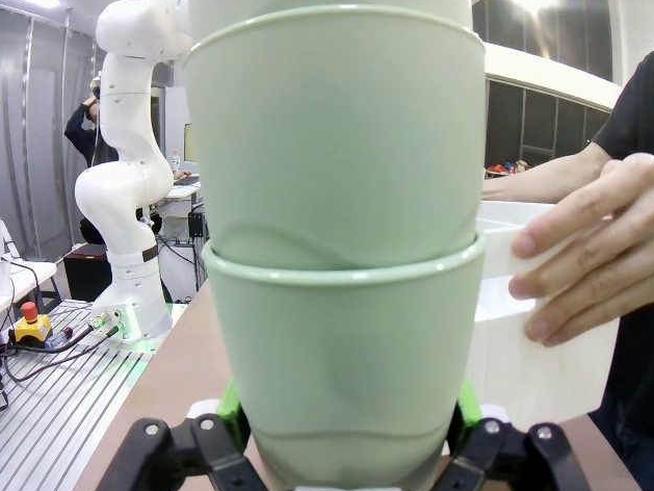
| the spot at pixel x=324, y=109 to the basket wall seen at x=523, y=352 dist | 18.0 cm |
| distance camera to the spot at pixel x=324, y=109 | 6.0 cm |
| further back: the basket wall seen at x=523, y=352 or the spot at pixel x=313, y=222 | the basket wall seen at x=523, y=352 |
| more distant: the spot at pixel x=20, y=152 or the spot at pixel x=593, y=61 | the spot at pixel x=593, y=61 |
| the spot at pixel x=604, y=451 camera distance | 30.9 cm |
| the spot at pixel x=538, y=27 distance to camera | 446.7 cm |
